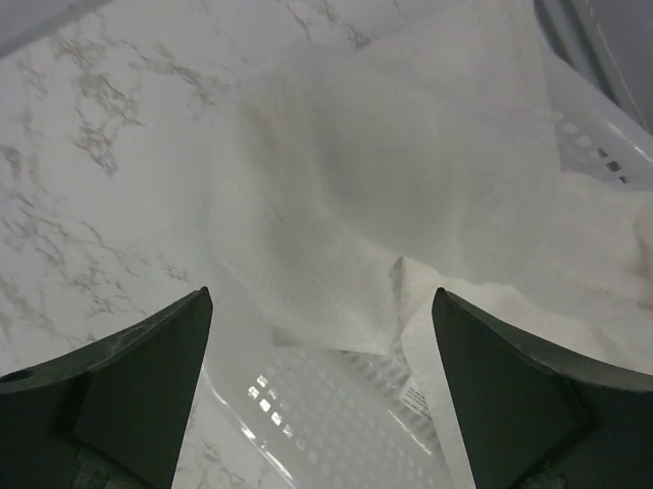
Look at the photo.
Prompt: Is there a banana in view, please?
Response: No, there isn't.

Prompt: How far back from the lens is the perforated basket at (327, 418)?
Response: Approximately 12.8 inches

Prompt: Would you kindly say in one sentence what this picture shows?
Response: Two dark gripper fingers are positioned over a white perforated basket holding pale cloth, with one piece of thin whitish material raised in front of it, on a marble-patterned surface.

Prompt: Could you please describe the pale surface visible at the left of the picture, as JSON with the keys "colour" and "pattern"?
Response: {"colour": "white", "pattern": "grey marble-like veining"}

